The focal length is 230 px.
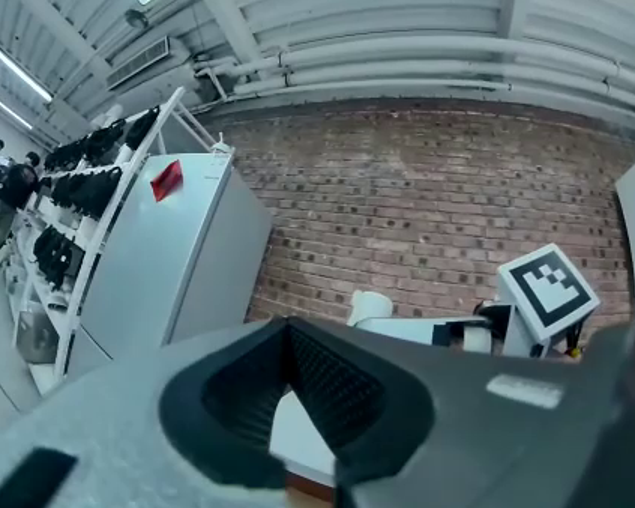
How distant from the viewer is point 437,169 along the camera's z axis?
46.36 inches

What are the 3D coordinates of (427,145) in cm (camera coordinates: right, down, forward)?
(68.4, -62.4, 122.6)

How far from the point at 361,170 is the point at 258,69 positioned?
1049mm

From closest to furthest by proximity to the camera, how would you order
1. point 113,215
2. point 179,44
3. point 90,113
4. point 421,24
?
point 113,215 < point 421,24 < point 179,44 < point 90,113

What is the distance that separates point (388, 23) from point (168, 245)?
1931mm

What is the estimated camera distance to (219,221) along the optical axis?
781mm

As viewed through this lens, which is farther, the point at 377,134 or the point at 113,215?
the point at 377,134

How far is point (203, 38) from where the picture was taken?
125.2cm

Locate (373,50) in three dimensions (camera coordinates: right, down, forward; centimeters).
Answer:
(38.3, -116.9, 100.9)

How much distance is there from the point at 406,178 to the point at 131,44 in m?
2.917

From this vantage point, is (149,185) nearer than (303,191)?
Yes

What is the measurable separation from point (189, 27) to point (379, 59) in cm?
165.2

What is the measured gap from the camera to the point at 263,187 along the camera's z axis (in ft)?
4.636

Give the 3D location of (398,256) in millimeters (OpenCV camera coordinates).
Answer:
(398, 18, 1121)

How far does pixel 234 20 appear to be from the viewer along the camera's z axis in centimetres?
101.9

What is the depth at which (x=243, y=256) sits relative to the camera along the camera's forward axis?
1.004 m

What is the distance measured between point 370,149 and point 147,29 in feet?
7.730

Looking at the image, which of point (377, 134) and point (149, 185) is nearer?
point (149, 185)

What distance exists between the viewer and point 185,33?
1.185 metres

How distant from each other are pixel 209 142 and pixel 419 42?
1465 millimetres

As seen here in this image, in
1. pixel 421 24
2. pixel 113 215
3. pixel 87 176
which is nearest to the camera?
pixel 113 215

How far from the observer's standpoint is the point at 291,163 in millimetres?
1415

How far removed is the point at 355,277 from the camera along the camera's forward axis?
3.745 feet
